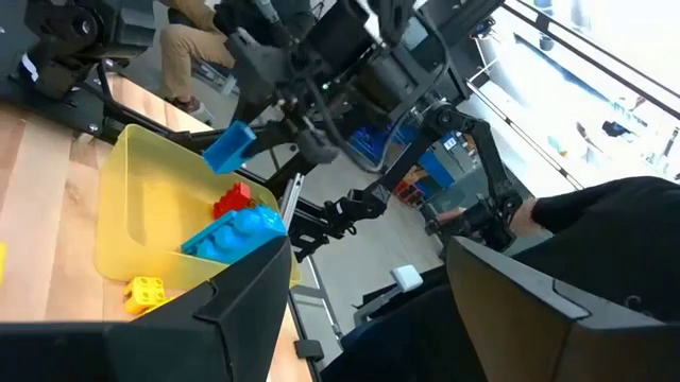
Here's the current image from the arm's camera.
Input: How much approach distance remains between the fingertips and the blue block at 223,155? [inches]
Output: 12.3
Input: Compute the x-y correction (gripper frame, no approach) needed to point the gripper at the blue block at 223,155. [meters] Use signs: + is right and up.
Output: (-0.155, -0.043)
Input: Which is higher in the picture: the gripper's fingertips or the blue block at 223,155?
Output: the blue block at 223,155
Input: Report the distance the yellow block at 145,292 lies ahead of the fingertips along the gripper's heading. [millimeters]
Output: 187
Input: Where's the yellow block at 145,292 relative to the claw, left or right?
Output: left
